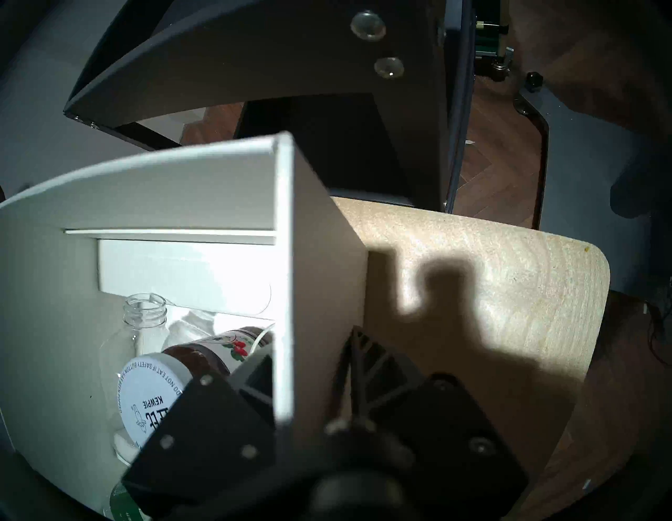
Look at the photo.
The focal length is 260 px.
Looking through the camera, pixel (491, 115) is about 825 millimetres away.
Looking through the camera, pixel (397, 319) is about 164 millimetres away.
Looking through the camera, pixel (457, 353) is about 148 millimetres away.
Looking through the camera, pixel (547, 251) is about 134 millimetres away.
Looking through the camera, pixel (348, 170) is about 340 millimetres away.
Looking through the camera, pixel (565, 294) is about 128 millimetres away.
